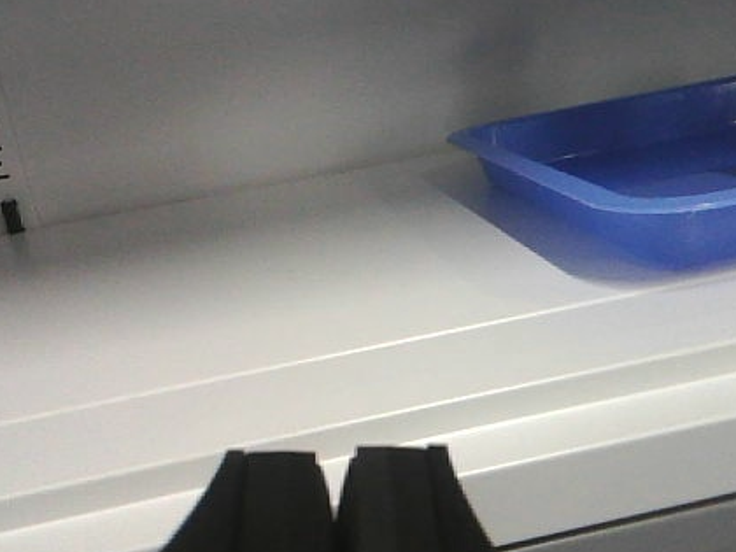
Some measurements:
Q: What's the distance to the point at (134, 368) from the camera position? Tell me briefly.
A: It's about 324mm away.
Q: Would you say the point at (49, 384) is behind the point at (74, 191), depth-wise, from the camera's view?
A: Nope
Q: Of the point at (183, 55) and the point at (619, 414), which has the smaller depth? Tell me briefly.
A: I'd say the point at (619, 414).
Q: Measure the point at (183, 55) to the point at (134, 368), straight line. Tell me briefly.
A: approx 346mm
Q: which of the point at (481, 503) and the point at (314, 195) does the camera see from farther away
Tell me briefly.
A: I think the point at (314, 195).
